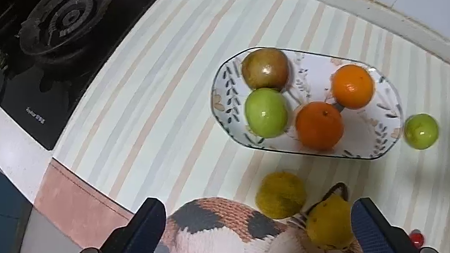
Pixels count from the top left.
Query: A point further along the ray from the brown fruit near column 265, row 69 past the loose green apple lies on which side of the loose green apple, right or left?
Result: Right.
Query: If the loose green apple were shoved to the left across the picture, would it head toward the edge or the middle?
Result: The middle.
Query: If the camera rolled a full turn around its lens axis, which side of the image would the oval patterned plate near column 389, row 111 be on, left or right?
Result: Right.
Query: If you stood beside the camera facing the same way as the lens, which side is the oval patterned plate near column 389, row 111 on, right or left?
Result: Right.
